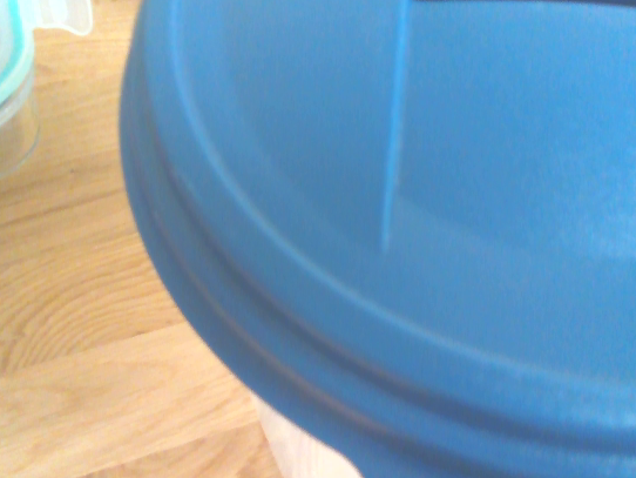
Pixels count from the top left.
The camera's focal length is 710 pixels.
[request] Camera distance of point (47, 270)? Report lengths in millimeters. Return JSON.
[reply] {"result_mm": 316}
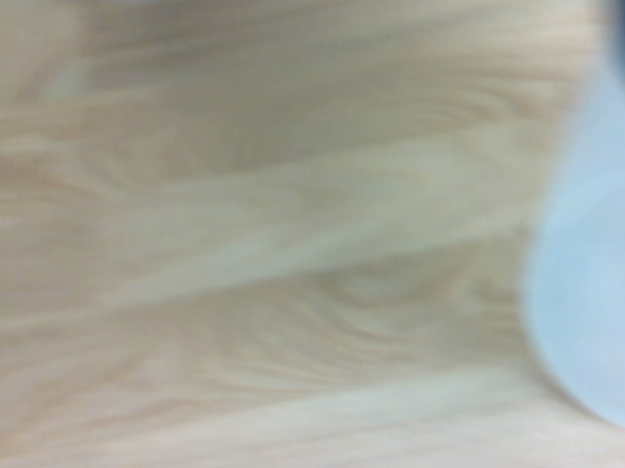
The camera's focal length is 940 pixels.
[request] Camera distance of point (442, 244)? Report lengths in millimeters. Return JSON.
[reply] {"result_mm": 371}
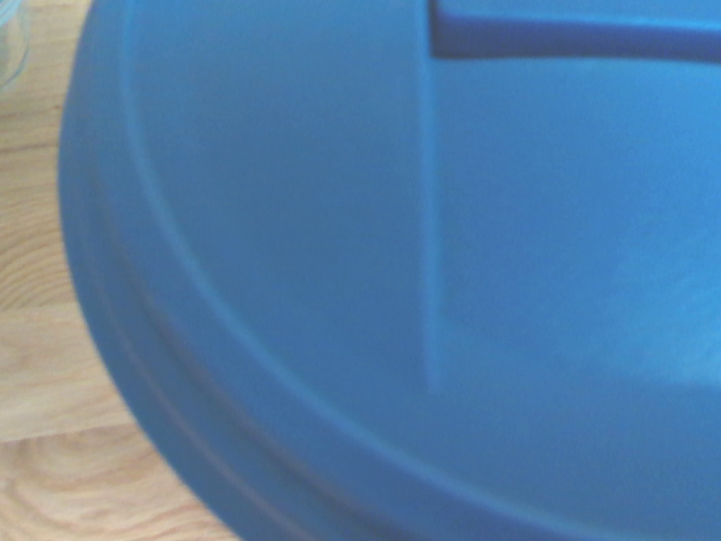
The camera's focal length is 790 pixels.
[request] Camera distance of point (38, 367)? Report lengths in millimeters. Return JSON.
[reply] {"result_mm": 287}
